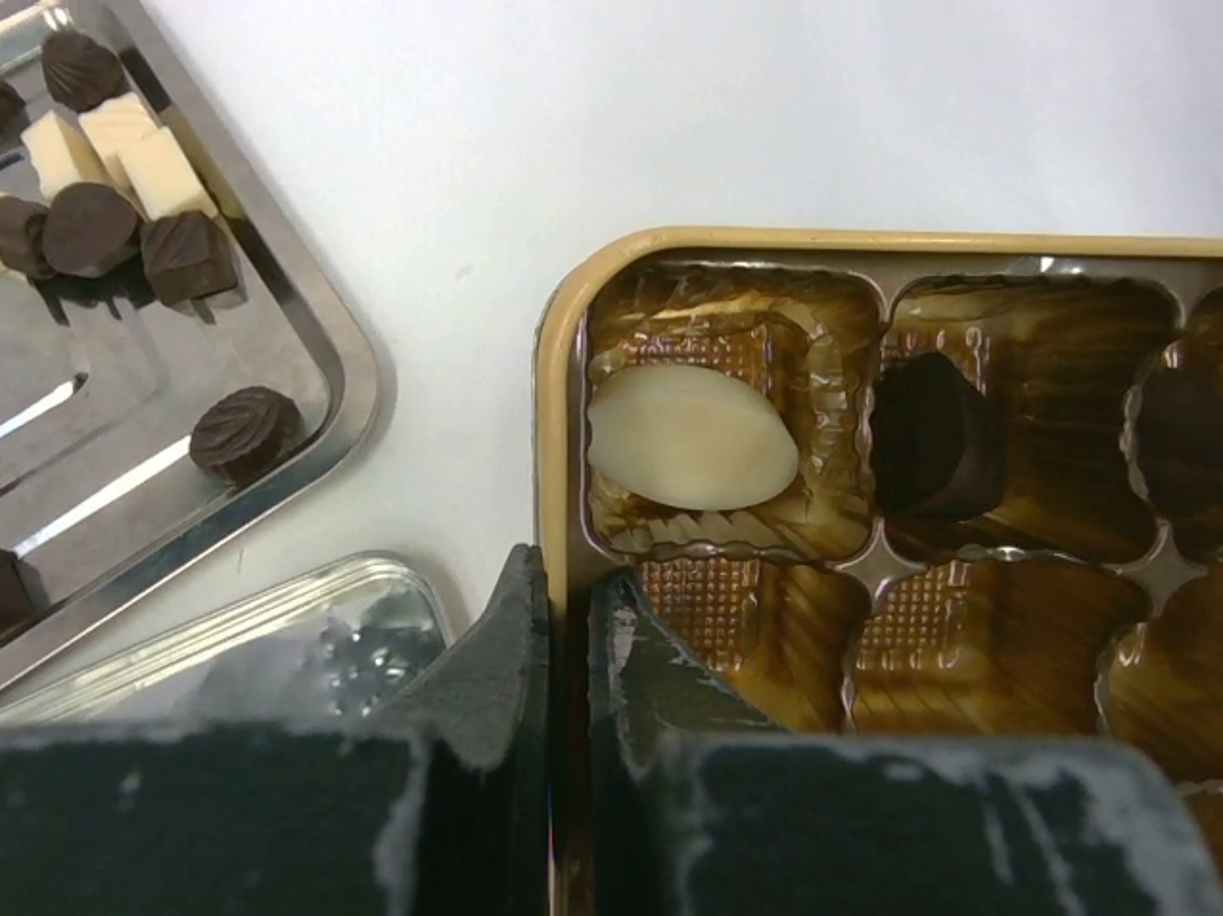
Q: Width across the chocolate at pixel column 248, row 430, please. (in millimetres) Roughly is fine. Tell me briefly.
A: That'd be about 33 mm.
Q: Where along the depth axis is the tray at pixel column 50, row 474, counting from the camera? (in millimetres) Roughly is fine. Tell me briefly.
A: Roughly 273 mm from the viewpoint.
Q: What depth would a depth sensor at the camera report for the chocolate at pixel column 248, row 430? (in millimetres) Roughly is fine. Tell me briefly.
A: That's 260 mm.
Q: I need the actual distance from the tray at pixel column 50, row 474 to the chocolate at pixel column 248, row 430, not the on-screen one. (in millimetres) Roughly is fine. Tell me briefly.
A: 74 mm or so.
